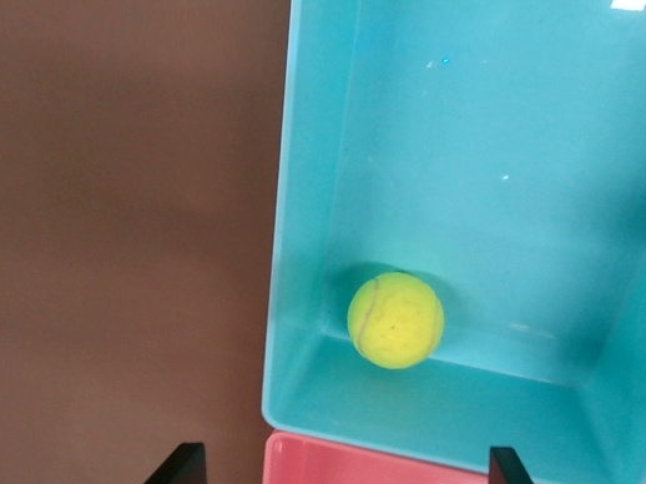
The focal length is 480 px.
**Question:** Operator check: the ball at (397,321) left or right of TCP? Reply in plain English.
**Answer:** Right, that's it.

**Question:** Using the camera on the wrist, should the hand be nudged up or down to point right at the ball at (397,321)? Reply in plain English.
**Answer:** The answer is up.

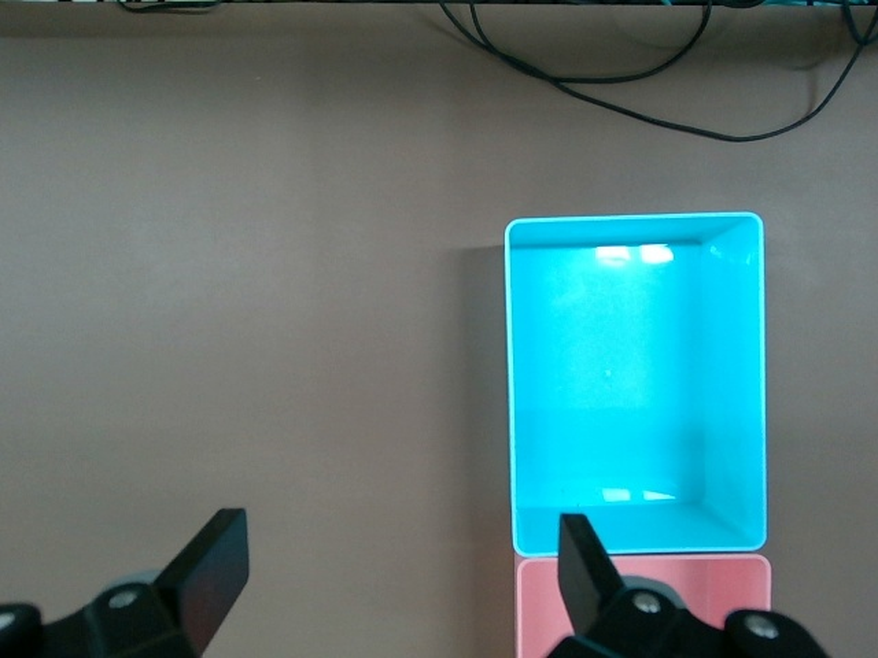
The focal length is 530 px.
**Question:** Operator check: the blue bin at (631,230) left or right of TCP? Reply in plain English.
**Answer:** Right, that's it.

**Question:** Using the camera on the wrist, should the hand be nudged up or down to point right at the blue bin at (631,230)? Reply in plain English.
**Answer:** The answer is up.

